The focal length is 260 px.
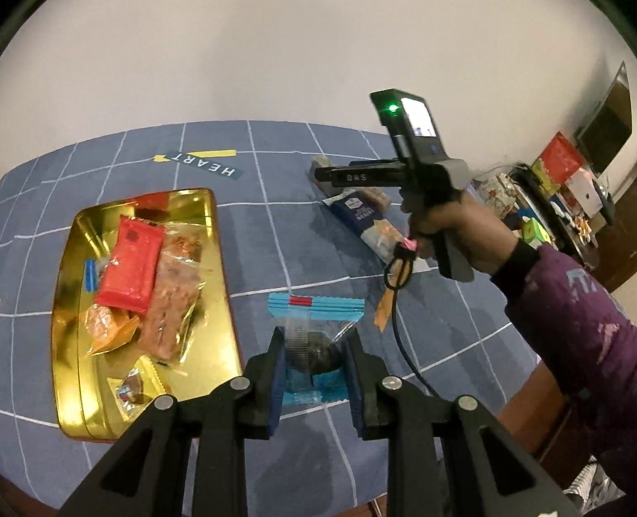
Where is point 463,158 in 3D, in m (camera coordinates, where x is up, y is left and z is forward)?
(0.328, -0.467, 0.685)

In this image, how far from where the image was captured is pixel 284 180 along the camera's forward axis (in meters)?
0.363

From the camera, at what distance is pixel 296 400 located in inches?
4.11

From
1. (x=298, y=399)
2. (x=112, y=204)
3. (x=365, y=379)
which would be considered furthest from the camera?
(x=112, y=204)

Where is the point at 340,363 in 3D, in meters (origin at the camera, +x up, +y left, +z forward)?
(-0.045, -0.010, 0.102)

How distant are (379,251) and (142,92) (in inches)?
19.34

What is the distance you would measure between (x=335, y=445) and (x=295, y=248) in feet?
0.712

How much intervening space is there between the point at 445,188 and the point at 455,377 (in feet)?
0.727

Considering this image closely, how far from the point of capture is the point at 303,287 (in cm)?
27.1

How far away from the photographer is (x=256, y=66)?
354mm

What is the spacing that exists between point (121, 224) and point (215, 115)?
31.1cm

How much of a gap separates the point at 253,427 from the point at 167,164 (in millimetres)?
391

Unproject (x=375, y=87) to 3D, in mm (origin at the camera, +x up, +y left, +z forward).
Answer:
(366, -121, 447)

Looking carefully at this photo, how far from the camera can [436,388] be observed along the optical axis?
0.242 metres

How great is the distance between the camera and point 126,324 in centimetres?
17.1

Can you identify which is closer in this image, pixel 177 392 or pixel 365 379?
pixel 365 379

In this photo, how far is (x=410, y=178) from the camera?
216 millimetres

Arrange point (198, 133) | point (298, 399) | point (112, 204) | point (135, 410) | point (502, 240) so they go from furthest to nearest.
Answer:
point (198, 133) → point (112, 204) → point (502, 240) → point (135, 410) → point (298, 399)

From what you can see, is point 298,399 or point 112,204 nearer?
point 298,399

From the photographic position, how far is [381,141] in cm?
53.0

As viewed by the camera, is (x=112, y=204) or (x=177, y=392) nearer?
(x=177, y=392)

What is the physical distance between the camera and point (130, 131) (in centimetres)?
34.9

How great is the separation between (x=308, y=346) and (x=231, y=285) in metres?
0.171
